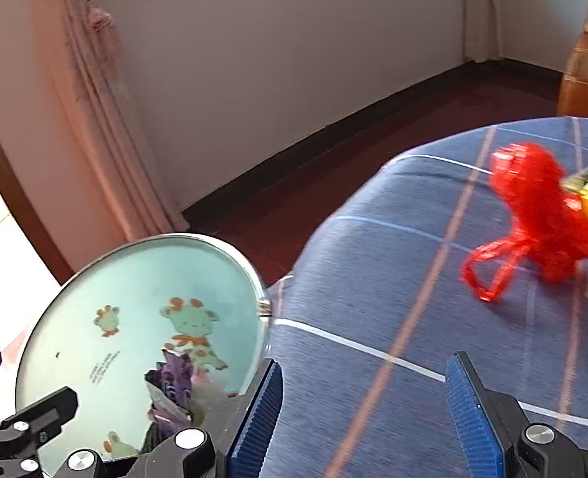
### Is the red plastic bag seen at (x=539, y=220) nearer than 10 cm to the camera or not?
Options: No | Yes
No

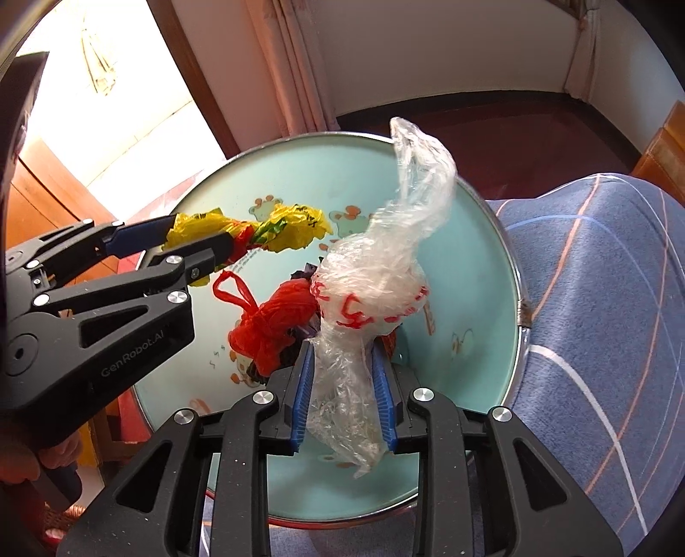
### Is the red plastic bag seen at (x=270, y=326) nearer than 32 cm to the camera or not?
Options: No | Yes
Yes

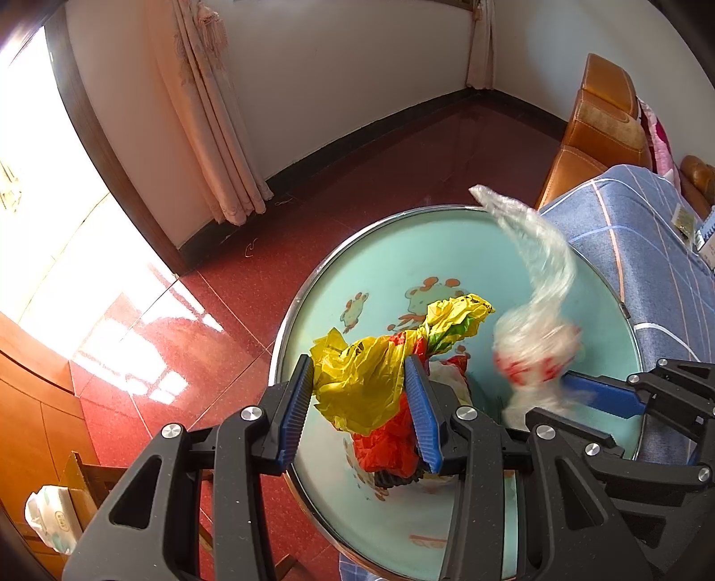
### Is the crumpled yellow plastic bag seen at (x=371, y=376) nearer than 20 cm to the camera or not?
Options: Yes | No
Yes

